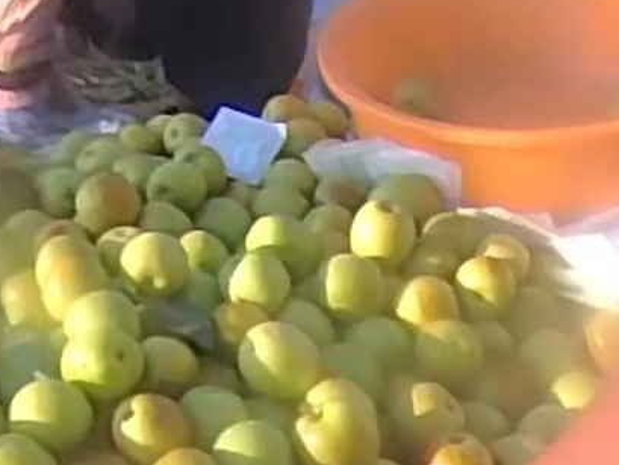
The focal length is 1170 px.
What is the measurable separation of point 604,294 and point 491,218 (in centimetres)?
8.0

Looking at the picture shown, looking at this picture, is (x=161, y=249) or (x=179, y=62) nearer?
(x=161, y=249)

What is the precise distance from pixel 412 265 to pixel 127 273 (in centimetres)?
15.9

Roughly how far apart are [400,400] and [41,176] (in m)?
0.31

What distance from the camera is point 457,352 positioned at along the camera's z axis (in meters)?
0.60

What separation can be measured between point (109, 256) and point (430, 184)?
8.24 inches

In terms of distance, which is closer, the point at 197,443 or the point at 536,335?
the point at 197,443

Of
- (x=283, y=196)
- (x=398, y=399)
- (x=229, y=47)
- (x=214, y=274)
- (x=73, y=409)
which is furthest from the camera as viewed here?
(x=229, y=47)

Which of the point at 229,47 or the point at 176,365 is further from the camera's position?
the point at 229,47

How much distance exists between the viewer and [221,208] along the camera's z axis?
722 millimetres

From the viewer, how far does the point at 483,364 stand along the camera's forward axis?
2.003 feet

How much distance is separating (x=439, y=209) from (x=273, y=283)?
6.14 inches

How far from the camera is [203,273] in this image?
2.082 ft

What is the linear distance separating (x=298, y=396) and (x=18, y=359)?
13.8cm

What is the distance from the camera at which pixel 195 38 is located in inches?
43.25

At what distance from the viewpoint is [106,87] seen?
78.90 inches

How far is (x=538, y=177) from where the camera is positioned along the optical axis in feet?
2.34

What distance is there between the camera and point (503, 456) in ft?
1.80

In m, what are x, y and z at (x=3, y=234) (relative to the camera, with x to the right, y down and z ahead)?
(-0.181, 0.001, 0.690)

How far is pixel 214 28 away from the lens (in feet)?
3.57

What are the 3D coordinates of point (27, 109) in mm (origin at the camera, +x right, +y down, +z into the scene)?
(-283, -123, 1178)

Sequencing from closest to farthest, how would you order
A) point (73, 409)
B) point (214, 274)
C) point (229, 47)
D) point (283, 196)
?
point (73, 409) → point (214, 274) → point (283, 196) → point (229, 47)

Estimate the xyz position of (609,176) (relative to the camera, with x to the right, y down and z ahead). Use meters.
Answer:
(0.182, -0.034, 0.717)
